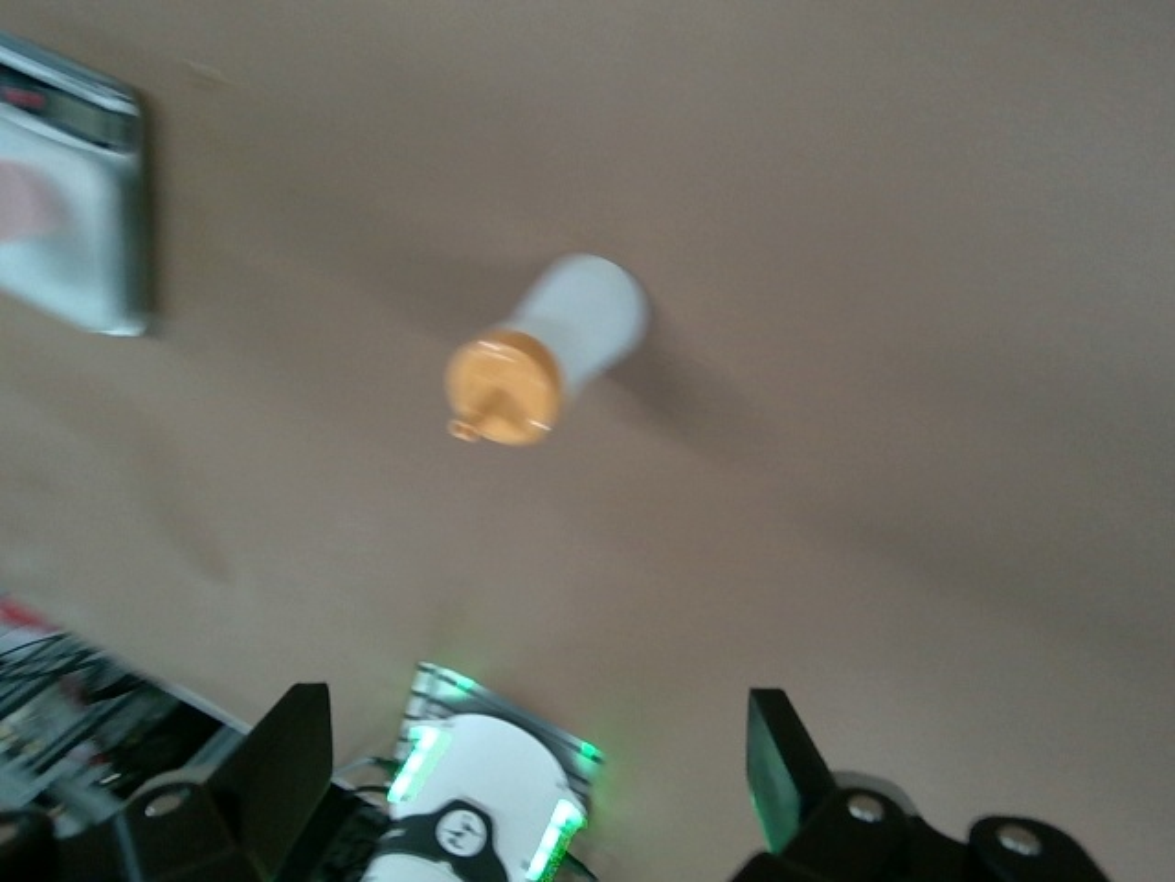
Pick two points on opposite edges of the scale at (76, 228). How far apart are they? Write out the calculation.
Real size ≈ 19.9 cm
Edges: (75, 63), (75, 324)
Apparent size = 324 − 63 = 261 px
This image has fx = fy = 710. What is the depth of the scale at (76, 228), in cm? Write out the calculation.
Distance from the camera = focal length × real size ÷ apparent size = 710 × 19.9 ÷ 261 = 54.1 cm
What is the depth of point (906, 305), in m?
0.411
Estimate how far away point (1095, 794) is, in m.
0.508
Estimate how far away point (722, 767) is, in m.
0.614
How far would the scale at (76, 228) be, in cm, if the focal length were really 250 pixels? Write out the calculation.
Distance from the camera = focal length × real size ÷ apparent size = 250 × 19.9 ÷ 261 = 19.1 cm
